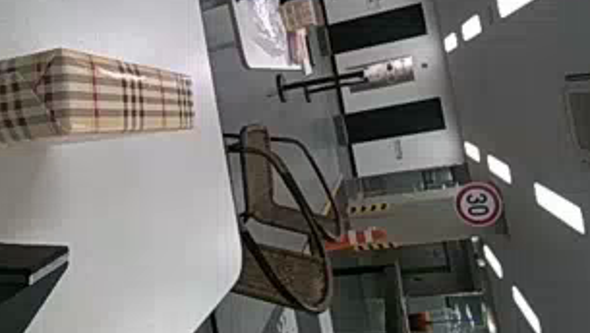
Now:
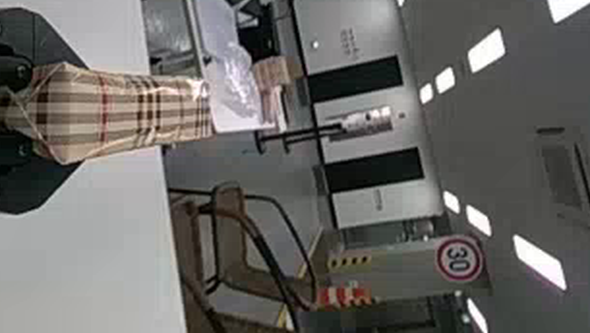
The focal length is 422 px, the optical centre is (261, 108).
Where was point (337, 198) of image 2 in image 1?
[357, 148]
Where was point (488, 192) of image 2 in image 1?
[511, 141]
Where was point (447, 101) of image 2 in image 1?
[473, 49]
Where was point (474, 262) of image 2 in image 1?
[493, 207]
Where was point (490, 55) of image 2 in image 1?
[520, 0]
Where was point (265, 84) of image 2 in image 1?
[292, 24]
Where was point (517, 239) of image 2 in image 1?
[537, 186]
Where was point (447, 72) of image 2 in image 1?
[474, 19]
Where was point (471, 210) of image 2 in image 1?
[491, 159]
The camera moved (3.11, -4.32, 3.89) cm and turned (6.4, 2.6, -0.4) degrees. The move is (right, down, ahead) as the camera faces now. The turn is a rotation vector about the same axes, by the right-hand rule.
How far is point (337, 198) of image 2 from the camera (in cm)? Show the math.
Same point in image 1: (357, 148)
Lens distortion: small
Corrected for the turn = (357, 148) rotated by (-6.4, -2.6, 0.4) degrees = (338, 196)
Shift in y = 196 - 198 = -2 px, too small to triangulate
Depth by eye ≈ 1038.2 cm
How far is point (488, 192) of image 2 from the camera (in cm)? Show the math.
Same point in image 1: (511, 141)
Lens distortion: small
Corrected for the turn = (511, 141) rotated by (-6.4, -2.6, 0.4) degrees = (489, 189)
Shift in y = 189 - 192 = -3 px, too small to triangulate
Depth by eye ≈ 606.4 cm
